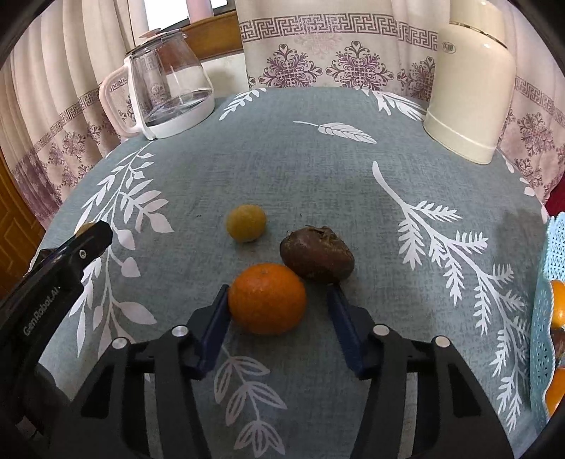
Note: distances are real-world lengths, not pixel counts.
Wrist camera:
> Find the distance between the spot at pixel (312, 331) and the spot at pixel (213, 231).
10.4 centimetres.
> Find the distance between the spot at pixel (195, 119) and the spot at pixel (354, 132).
26.3 centimetres.
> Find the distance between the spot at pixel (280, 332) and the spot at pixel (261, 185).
13.0 centimetres.
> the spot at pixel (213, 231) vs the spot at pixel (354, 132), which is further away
The spot at pixel (354, 132).
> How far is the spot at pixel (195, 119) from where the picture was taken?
32.0 centimetres.
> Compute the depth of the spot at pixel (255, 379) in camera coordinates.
9.6 centimetres.
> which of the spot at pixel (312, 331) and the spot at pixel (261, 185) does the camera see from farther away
The spot at pixel (261, 185).
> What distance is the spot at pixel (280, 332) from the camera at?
9.9 centimetres.
